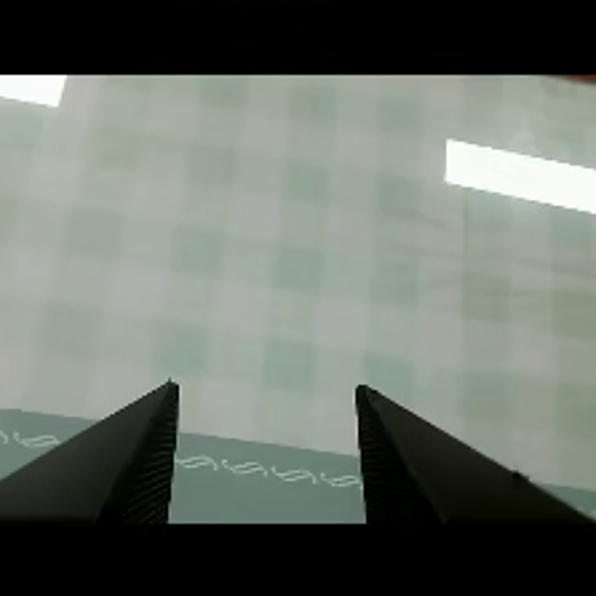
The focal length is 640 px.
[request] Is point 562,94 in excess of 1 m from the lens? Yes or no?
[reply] no
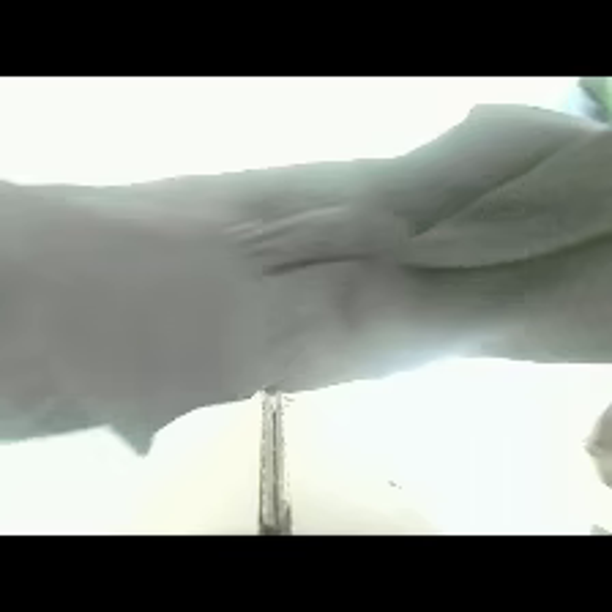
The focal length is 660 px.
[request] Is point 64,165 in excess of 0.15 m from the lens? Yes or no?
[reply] yes
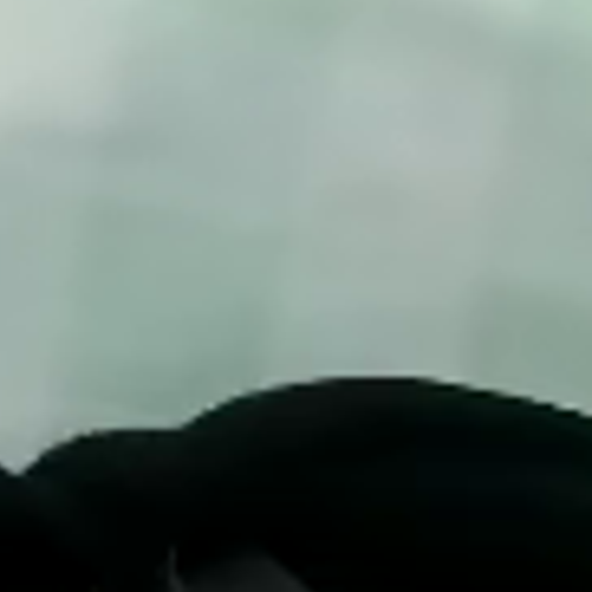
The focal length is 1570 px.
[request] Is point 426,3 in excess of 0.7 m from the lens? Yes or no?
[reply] no
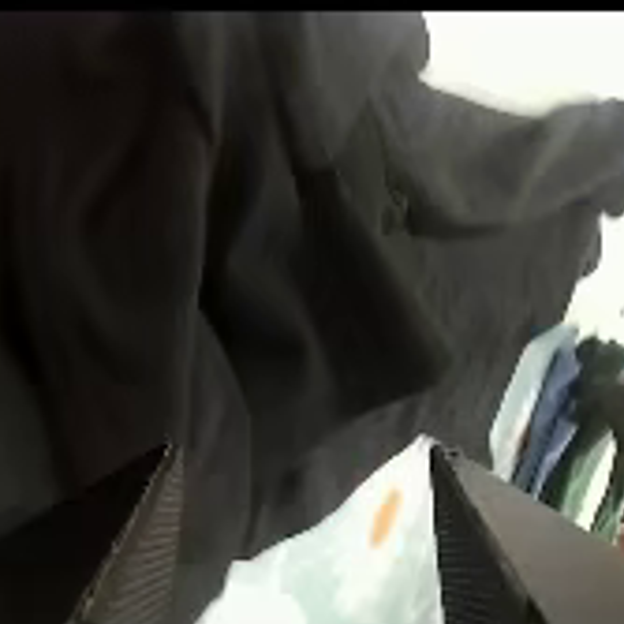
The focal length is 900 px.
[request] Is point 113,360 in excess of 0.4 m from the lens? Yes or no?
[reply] no
